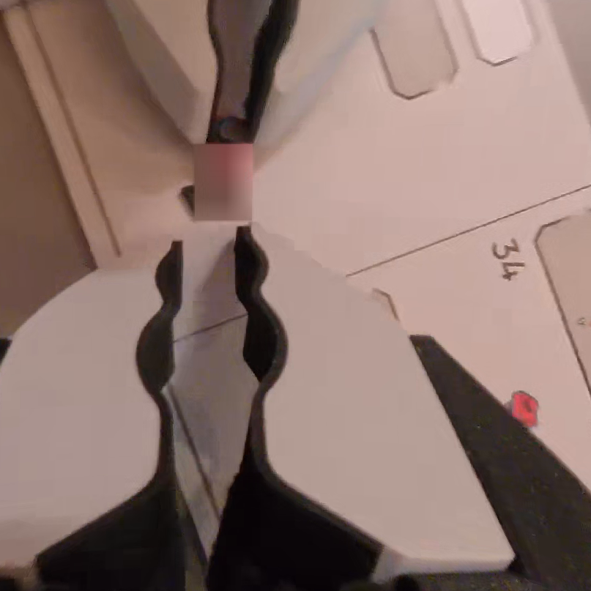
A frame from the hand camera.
1. What's the z-distance of the surface at (156, 502) from the camera?
A) 15.1cm B) 32.7cm C) 7.0cm D) 70.8cm
C)
2. The surface at (540, 139) and the surface at (574, 587): which of them is farther from the lens?
A) the surface at (540, 139) B) the surface at (574, 587)
A)
3. Checking: how far is the surface at (461, 266) from my camera right now?
A) 4.0cm B) 7.9cm C) 15.7cm
C)
4. Is the surface at (27, 88) more distant from the camera than 30cm?
A) No B) Yes
A)
